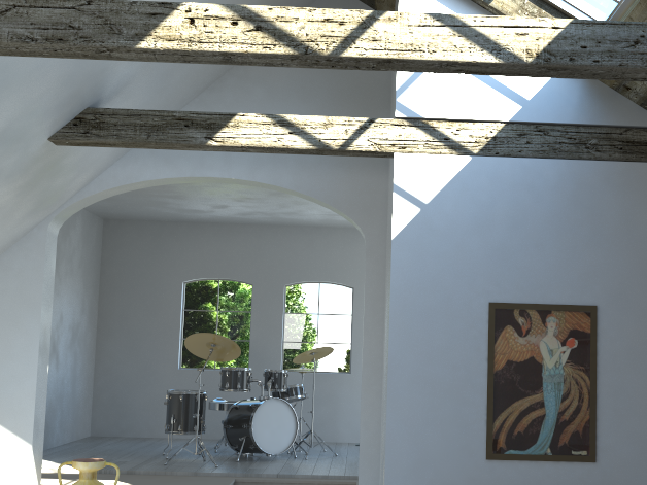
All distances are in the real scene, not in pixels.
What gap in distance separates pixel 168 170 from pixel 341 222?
490 centimetres

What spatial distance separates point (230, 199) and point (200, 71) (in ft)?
11.6

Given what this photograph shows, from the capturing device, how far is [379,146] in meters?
6.27

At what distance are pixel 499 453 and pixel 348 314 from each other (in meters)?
6.72

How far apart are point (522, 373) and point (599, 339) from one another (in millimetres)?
571

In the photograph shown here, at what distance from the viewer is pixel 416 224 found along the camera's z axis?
20.3ft

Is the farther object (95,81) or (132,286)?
(132,286)

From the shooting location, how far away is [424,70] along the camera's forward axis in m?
4.45

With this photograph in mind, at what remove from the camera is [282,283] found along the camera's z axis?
12631 mm

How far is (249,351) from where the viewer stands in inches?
494

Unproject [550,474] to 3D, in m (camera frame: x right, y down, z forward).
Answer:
(1.51, 1.54, 5.95)

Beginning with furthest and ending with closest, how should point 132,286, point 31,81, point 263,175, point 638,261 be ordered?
point 132,286
point 263,175
point 638,261
point 31,81

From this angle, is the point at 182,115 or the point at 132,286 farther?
the point at 132,286

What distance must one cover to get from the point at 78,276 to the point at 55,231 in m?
4.19

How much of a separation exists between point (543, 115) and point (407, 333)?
177 centimetres

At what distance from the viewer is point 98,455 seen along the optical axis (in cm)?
1027

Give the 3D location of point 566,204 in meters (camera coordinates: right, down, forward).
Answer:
(1.66, -0.26, 6.16)

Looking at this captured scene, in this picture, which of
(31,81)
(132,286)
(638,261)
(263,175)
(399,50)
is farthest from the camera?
(132,286)

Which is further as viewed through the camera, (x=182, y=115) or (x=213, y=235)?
(x=213, y=235)

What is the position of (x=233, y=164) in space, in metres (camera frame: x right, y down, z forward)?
(-0.73, -0.64, 7.58)

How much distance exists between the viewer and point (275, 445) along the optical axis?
1012 centimetres

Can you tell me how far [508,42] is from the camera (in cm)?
429

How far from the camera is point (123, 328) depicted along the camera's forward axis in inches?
497
